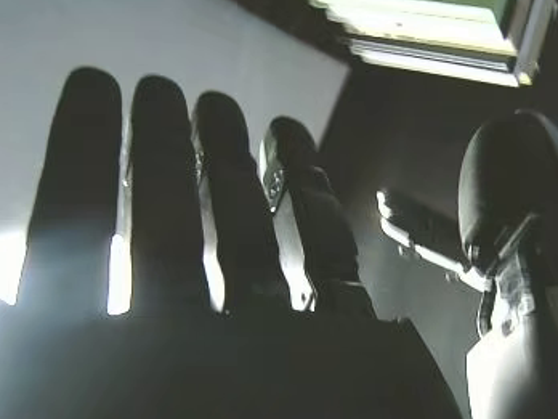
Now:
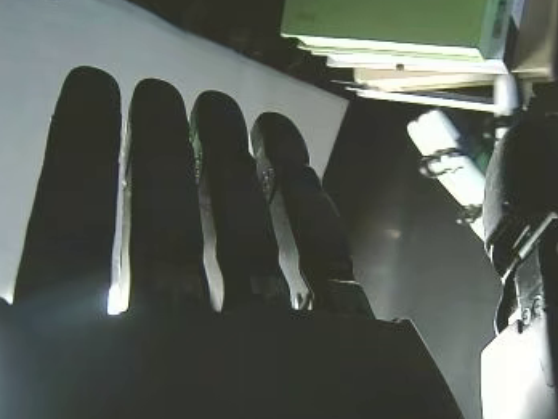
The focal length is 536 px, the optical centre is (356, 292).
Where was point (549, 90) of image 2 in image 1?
[549, 73]
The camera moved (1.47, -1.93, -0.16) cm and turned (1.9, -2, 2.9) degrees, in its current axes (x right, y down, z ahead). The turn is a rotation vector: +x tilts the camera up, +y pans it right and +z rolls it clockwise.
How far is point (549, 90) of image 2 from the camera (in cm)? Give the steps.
Match in image 1: (549, 73)
Lens distortion: small
With the camera's turn undone = (549, 73) rotated by (-1.9, 2, -2.9) degrees = (557, 81)
Shift in y = 81 - 90 = -9 px, too small to triangulate
Estimated depth: about 103.4 cm
